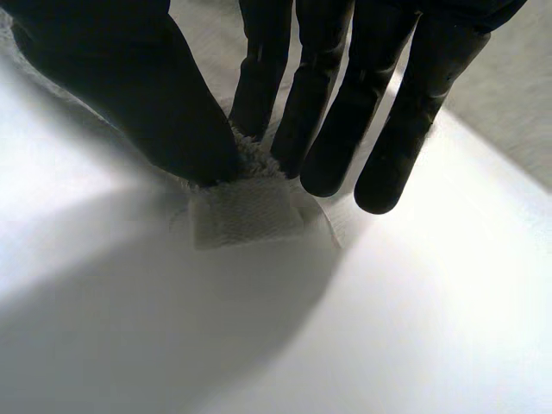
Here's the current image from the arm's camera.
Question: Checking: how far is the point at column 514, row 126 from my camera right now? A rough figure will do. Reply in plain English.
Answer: About 52 centimetres.

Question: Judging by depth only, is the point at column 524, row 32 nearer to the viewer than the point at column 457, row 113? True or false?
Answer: true

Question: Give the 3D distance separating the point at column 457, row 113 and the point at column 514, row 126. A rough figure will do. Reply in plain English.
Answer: About 8 centimetres.

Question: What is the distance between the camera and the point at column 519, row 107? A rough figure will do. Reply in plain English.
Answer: Roughly 50 centimetres.

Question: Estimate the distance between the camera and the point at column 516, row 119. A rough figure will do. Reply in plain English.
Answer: Somewhere near 51 centimetres.

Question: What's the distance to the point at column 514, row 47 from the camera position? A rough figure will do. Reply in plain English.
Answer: 48 centimetres.

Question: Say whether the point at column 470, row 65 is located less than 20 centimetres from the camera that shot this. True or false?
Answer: false

